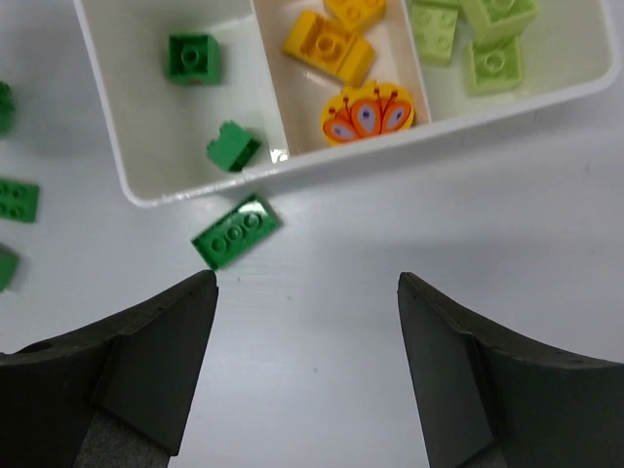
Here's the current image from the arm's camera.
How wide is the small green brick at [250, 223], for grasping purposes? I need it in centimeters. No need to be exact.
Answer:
Around 3 cm across.
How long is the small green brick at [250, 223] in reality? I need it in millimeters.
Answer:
66 mm.
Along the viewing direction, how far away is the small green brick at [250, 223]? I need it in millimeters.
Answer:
It's 298 mm away.
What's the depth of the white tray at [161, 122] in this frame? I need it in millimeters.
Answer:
Somewhere near 259 mm.
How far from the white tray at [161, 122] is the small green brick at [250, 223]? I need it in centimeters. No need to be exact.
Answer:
That's roughly 10 cm.
